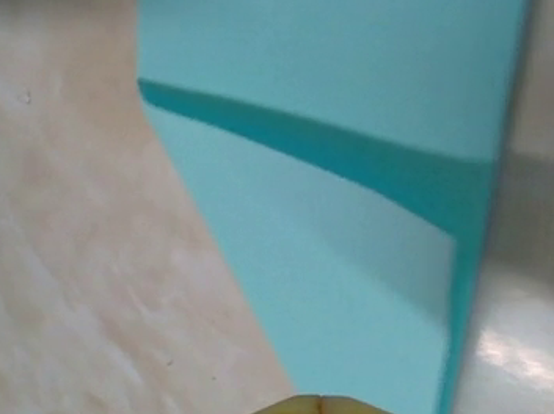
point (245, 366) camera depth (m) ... 0.164
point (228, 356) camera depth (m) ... 0.168
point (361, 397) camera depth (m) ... 0.145
